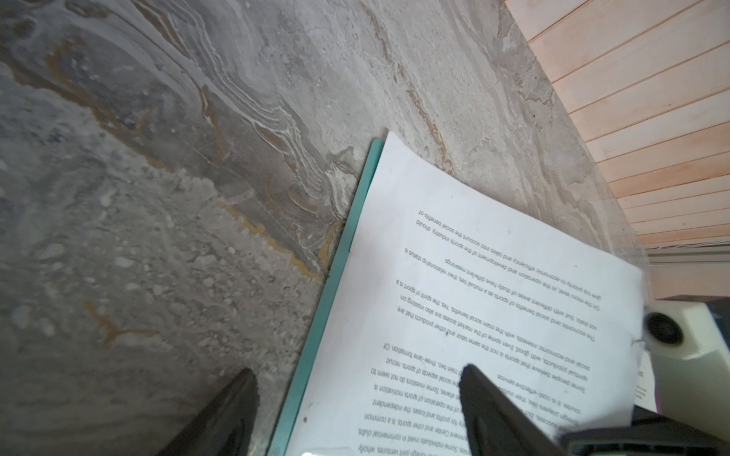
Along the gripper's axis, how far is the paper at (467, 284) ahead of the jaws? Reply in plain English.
That'd be 81 mm.
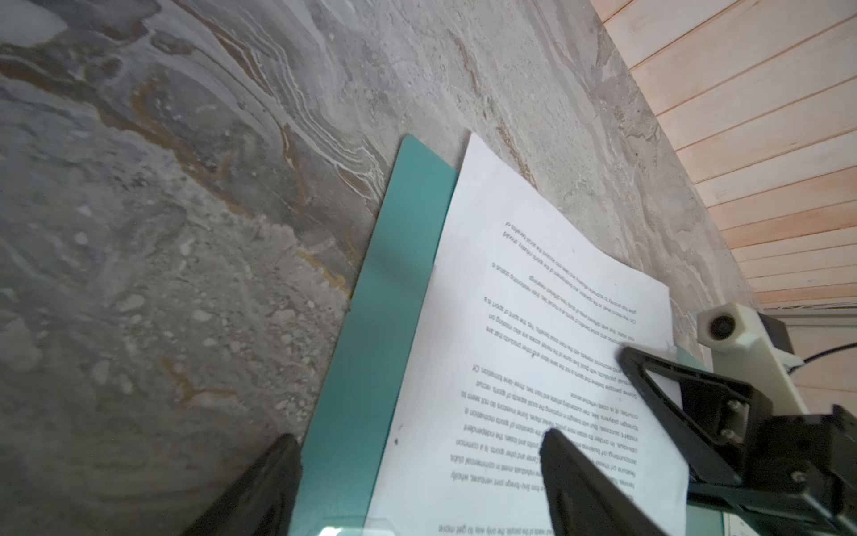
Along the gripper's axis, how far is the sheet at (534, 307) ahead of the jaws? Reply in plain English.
That'd be 90 mm.
